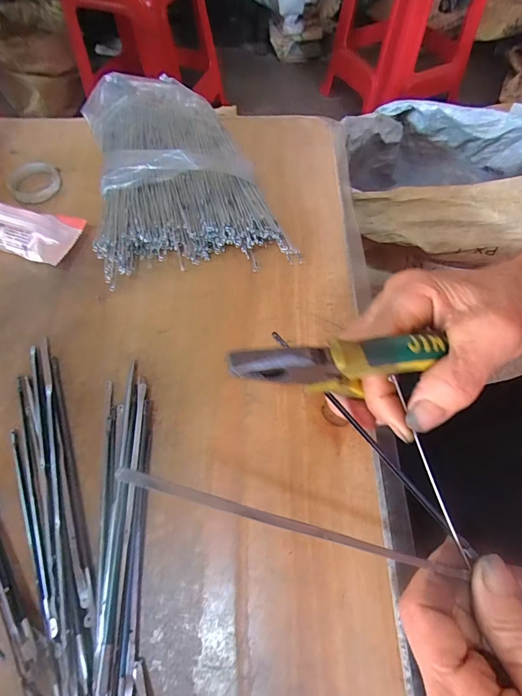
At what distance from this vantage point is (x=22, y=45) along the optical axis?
3.880ft

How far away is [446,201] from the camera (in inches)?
16.16

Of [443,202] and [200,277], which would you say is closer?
[200,277]

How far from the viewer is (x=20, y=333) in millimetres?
284

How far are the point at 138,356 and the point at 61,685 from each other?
18.6 cm

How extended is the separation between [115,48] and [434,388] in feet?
7.003

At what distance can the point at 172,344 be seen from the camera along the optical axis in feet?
0.916

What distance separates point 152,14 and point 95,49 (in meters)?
0.945

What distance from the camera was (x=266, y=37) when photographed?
5.230ft

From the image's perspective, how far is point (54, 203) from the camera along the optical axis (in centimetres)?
34.9

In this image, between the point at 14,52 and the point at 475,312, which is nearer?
the point at 475,312

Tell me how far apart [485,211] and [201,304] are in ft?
1.107

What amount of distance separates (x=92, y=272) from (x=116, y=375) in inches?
4.09

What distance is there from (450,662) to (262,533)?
105 mm

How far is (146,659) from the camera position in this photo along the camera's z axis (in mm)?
192

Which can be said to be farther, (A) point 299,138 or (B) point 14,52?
(B) point 14,52

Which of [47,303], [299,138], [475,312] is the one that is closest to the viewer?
[475,312]

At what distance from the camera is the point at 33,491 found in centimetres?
22.6

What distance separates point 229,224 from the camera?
0.314 metres

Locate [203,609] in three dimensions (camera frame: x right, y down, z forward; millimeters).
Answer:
(-32, 145, 202)

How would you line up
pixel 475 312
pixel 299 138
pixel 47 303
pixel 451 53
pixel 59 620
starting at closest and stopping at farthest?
pixel 475 312 < pixel 59 620 < pixel 47 303 < pixel 299 138 < pixel 451 53

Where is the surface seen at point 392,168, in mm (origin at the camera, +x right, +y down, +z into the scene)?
(251, -342, 695)

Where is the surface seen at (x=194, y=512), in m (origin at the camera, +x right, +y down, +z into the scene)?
(-0.041, 0.100, 0.224)
